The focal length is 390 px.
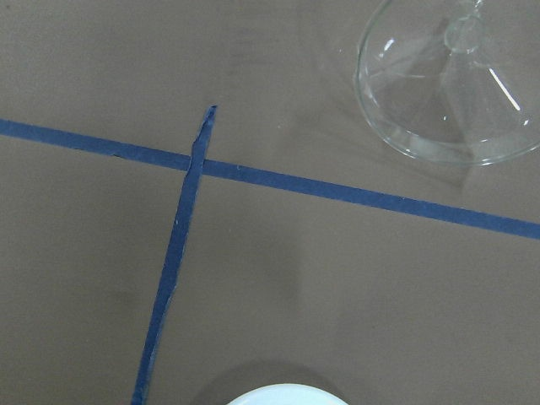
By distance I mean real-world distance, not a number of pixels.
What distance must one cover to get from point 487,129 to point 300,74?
12.4 centimetres

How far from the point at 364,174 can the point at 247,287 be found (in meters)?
0.098

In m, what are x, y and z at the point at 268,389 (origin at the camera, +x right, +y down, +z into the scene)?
(-0.001, 0.101, 0.214)

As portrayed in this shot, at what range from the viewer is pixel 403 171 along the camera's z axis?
24.3 cm

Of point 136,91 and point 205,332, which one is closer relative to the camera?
point 205,332

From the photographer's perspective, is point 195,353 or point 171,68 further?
point 171,68

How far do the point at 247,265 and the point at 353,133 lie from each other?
104 mm

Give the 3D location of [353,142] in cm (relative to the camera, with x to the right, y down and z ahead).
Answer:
(5.2, -3.9, 24.5)

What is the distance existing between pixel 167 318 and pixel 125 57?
0.163 metres

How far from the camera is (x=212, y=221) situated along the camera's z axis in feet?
0.762

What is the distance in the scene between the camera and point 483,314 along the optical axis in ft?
0.752

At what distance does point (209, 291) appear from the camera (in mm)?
226

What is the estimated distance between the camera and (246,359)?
0.220 metres

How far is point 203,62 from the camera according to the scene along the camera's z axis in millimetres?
250

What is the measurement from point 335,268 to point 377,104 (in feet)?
0.353

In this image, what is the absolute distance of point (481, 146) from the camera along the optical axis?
9.74 inches

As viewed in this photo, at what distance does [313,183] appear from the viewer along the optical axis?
0.782 feet

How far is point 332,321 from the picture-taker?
0.225 m

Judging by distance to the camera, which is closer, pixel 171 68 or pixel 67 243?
pixel 67 243

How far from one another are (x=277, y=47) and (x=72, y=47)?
130 millimetres

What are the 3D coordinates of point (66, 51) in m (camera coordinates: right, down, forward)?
(-0.129, -0.097, 0.248)
